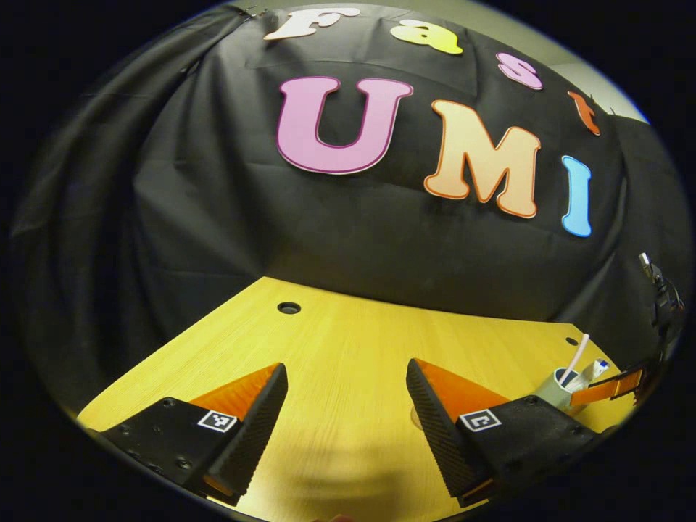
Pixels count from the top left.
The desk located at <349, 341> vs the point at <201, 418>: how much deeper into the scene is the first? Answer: My estimate is 0.335 m.
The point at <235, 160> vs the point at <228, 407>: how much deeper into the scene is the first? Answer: My estimate is 0.395 m.
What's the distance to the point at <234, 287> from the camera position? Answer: 0.561 m from the camera.
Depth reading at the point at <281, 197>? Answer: Looks like 0.506 m.
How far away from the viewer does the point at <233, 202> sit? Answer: The depth is 0.509 m.
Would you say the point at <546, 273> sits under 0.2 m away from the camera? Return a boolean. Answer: False
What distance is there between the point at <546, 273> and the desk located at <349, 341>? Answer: Just about 0.586 m.
